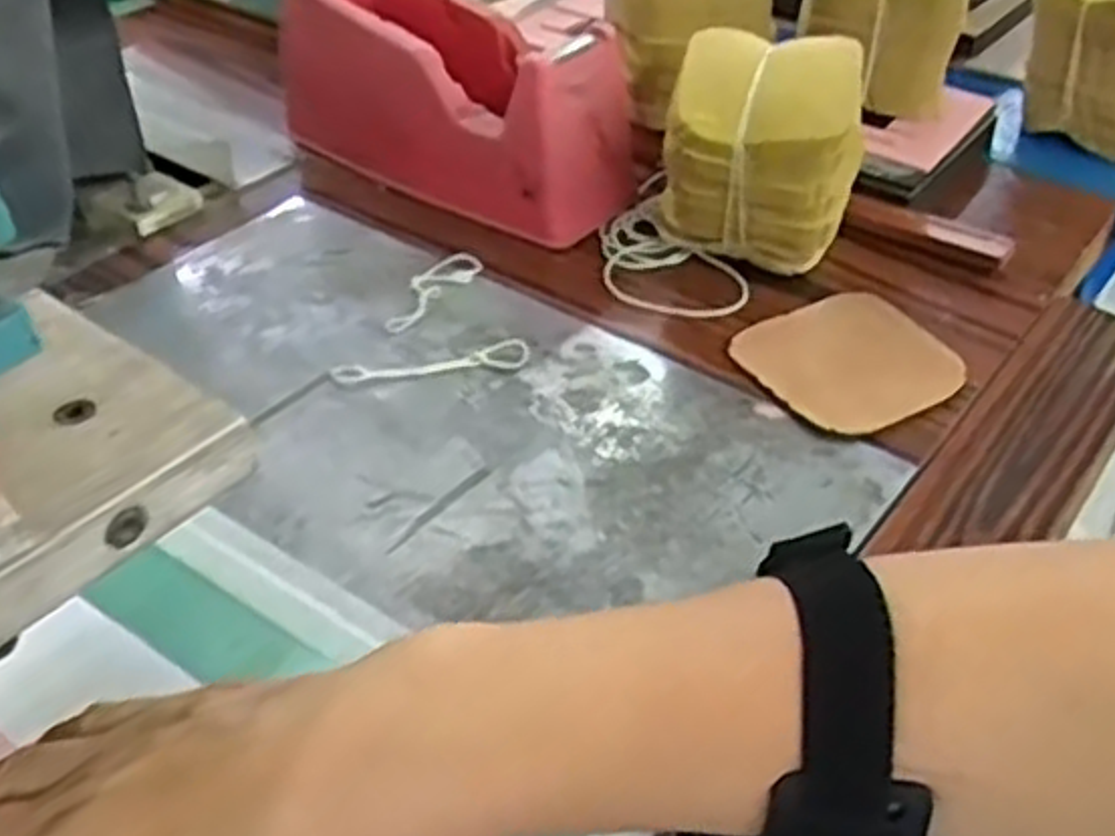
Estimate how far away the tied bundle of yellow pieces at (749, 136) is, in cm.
55.8
